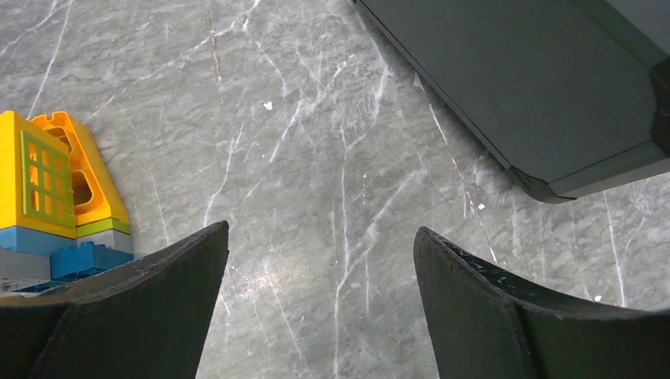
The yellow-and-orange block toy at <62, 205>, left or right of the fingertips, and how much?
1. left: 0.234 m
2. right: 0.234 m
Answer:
1. left: 0.234 m
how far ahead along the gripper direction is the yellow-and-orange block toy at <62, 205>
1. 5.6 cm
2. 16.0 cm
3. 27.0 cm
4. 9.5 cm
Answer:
4. 9.5 cm
